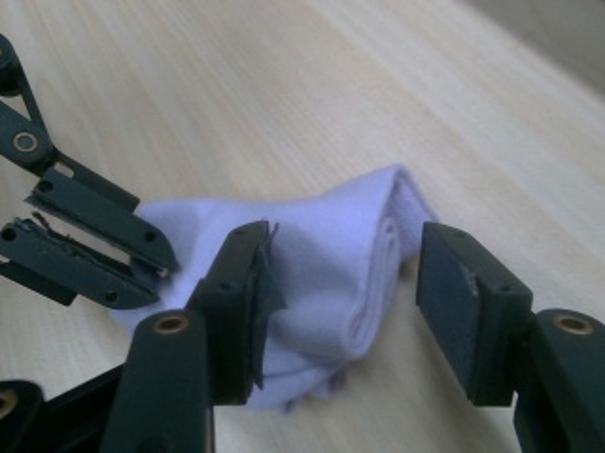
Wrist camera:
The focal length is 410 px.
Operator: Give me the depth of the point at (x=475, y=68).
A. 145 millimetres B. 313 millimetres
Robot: A.
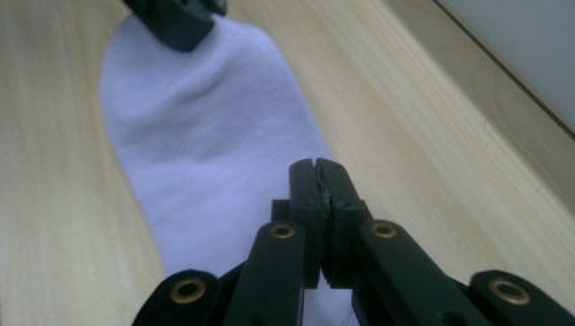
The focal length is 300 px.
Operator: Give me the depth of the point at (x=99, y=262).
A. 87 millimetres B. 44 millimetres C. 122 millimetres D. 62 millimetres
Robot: C.
